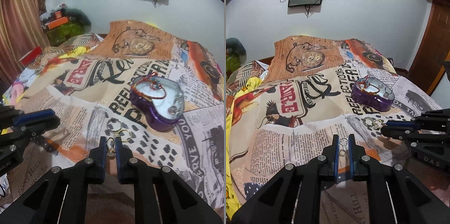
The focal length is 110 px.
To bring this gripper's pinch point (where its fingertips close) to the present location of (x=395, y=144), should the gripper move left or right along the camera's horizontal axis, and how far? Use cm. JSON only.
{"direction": "right", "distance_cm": 8.8}

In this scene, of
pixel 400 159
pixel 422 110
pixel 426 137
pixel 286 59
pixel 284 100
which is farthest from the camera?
pixel 286 59

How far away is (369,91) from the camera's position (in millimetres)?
226

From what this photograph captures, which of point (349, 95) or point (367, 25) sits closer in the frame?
point (349, 95)

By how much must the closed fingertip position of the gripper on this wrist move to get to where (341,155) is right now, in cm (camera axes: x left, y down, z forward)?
(0.3, 3.1, 1.7)

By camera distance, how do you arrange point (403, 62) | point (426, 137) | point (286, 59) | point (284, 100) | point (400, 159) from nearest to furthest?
point (426, 137)
point (400, 159)
point (284, 100)
point (286, 59)
point (403, 62)

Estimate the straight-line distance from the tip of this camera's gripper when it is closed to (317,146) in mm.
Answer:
55

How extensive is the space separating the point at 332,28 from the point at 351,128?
144.9 cm

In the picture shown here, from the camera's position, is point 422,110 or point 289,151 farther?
point 422,110

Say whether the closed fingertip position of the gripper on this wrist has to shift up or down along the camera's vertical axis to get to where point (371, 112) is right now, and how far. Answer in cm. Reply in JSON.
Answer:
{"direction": "up", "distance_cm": 3.4}

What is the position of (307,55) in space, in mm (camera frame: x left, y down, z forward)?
(172, -310, 510)

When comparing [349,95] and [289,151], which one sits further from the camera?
[349,95]

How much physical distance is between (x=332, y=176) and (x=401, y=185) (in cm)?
4.9

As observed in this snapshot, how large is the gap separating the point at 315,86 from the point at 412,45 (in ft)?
7.349

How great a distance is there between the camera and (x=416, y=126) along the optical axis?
12.1cm

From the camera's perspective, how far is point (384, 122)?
0.195 metres

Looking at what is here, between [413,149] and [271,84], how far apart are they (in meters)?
0.451

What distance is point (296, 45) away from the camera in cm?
49.0

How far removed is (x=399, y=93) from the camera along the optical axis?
0.286 meters

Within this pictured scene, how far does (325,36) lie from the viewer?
114.7cm

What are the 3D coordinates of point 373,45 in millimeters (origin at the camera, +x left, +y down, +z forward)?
(-552, -1062, 1381)

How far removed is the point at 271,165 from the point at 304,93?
18.6cm

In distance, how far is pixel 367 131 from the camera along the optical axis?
0.578ft

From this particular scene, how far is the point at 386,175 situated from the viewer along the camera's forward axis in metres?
0.061

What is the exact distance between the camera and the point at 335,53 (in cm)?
52.1

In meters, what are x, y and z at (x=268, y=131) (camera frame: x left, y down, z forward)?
(0.127, 0.036, 0.161)

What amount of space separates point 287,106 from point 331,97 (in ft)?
0.335
